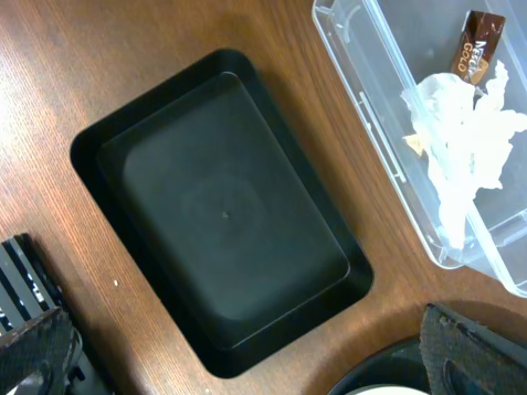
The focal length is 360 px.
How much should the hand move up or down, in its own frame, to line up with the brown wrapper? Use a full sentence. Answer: In the eye-in-hand camera, the up/down gap between the gripper's aim and the brown wrapper is 7.0 cm up.
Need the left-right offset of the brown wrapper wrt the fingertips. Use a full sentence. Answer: Laterally, the brown wrapper lies away from the gripper tips by 23.3 cm to the right.
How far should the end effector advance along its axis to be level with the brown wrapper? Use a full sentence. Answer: Ignoring sideways offset, the brown wrapper is ahead of the fingertips along the approach axis by 32.4 cm.
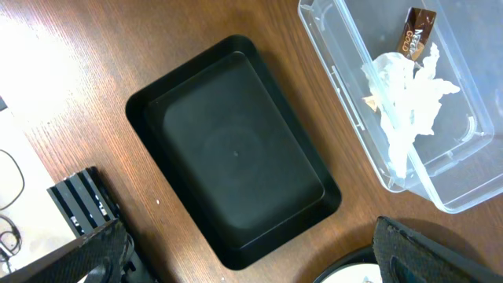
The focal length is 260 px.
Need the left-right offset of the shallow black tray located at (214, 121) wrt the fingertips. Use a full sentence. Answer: Laterally, the shallow black tray located at (214, 121) lies away from the gripper tips by 5.5 cm to the left.
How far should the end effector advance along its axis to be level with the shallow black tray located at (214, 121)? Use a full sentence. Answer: Ignoring sideways offset, the shallow black tray located at (214, 121) is ahead of the fingertips along the approach axis by 27.0 cm.
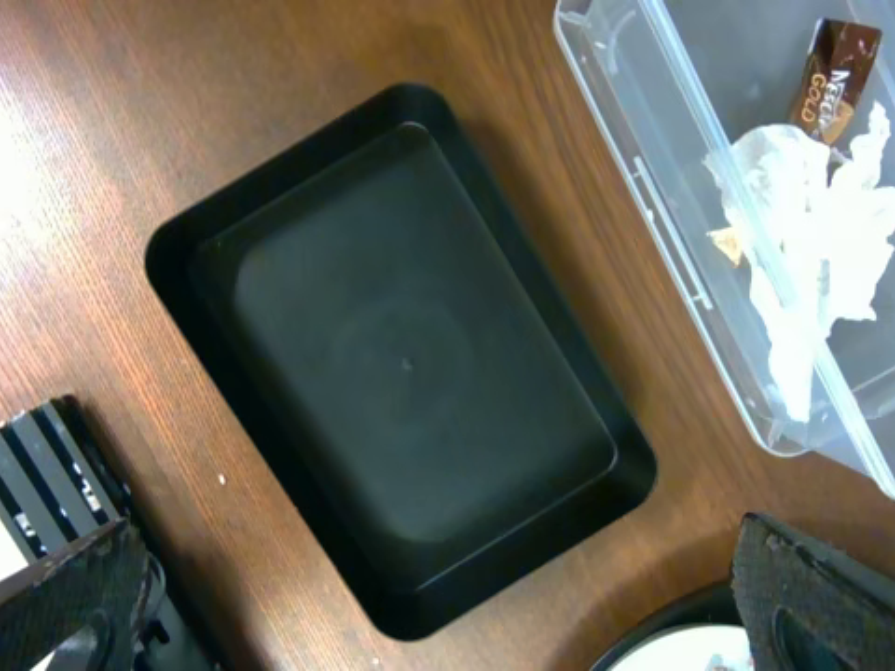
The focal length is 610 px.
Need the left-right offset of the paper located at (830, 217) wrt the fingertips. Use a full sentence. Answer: Laterally, the paper located at (830, 217) lies away from the gripper tips by 21.6 cm to the right.
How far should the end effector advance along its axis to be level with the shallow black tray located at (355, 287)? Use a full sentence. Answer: Ignoring sideways offset, the shallow black tray is ahead of the fingertips along the approach axis by 27.0 cm.
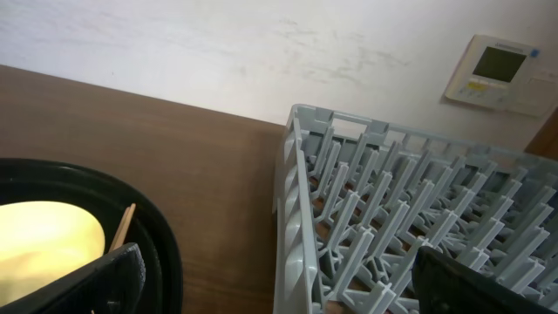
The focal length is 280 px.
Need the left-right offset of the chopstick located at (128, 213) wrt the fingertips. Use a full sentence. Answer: Laterally, the chopstick located at (128, 213) lies away from the gripper tips by 15.8 cm to the left.
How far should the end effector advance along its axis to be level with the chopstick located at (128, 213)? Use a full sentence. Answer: Ignoring sideways offset, the chopstick located at (128, 213) is ahead of the fingertips along the approach axis by 17.3 cm.
